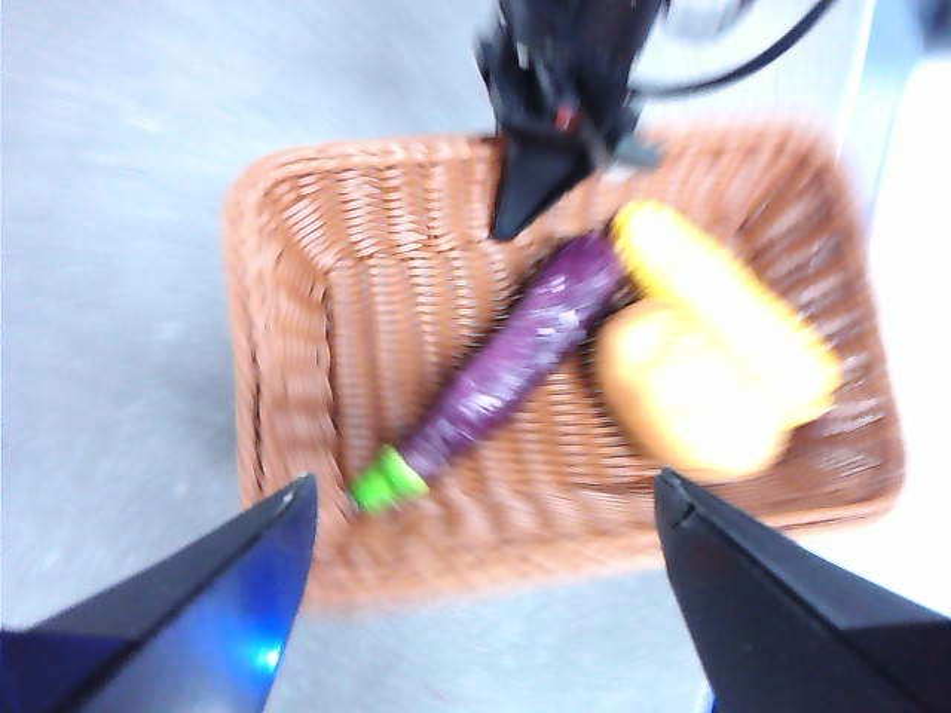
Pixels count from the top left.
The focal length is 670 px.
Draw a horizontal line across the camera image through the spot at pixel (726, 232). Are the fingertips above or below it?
below
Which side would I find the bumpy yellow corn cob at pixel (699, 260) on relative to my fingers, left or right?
right
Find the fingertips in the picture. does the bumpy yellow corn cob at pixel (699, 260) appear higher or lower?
higher
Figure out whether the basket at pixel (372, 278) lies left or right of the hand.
left
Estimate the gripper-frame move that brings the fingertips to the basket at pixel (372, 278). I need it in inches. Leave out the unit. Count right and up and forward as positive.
-2.7, -1.0, 11.2
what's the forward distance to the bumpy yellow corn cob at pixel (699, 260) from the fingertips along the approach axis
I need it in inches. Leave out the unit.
9.3
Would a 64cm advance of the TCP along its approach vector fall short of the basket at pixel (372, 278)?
nope
